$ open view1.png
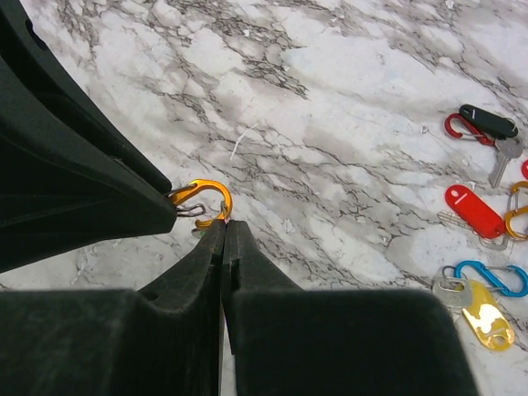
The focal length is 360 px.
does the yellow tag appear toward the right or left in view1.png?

right

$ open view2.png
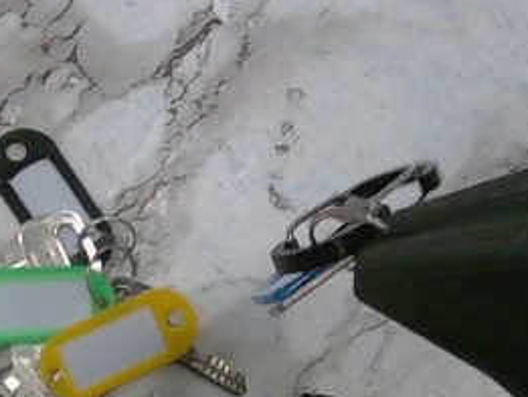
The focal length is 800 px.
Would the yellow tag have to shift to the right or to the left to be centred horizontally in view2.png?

right

